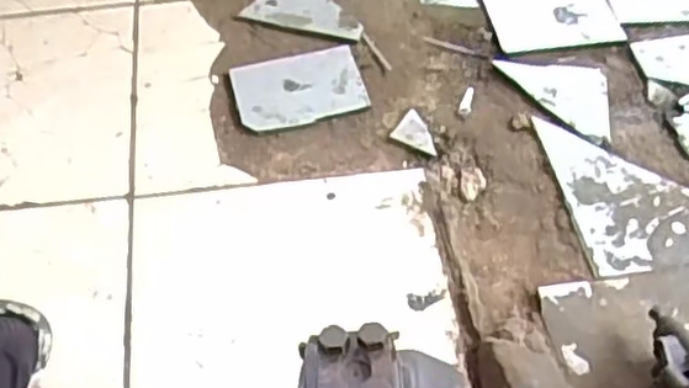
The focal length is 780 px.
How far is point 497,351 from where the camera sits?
89.2 centimetres

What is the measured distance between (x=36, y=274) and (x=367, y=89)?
525mm

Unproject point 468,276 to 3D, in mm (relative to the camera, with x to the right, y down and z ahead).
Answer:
(153, 102, 973)

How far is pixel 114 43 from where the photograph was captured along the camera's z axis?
3.948ft

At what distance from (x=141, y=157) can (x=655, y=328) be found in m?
0.685

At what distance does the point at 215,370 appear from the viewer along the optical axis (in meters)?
0.891

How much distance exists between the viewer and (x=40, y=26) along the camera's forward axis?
1.221 meters

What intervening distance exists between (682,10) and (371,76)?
0.478 metres

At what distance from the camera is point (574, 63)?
117.4 cm

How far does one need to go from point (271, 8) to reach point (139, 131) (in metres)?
0.304

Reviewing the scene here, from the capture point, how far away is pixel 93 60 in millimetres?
1178

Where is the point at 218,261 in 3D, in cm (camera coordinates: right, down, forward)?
(-16.1, 8.6, 98.9)

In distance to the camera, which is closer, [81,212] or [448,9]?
[81,212]

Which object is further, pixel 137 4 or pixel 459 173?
pixel 137 4

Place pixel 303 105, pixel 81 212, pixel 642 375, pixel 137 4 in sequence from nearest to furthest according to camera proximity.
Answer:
1. pixel 642 375
2. pixel 81 212
3. pixel 303 105
4. pixel 137 4

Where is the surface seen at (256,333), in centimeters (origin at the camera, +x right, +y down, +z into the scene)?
(-10.4, 16.6, 92.2)

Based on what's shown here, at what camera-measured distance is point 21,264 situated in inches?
37.69

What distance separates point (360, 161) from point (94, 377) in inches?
17.67

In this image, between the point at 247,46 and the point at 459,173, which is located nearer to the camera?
the point at 459,173

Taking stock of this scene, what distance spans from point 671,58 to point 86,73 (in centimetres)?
85.6

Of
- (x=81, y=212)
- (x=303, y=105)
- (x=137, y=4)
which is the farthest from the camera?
(x=137, y=4)

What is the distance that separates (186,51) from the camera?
3.900 feet

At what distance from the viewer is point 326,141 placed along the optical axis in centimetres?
109.9
